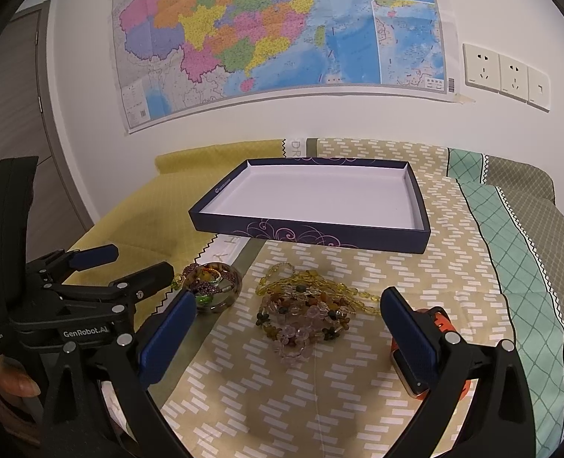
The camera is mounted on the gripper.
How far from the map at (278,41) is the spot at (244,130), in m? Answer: 0.224 m
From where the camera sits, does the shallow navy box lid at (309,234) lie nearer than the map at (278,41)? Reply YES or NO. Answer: YES
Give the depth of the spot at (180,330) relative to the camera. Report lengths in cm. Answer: 8.7 cm
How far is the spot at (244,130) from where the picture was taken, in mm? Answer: 496 mm
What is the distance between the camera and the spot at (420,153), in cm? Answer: 36.5 cm
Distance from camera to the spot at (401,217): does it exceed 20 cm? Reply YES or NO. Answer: YES
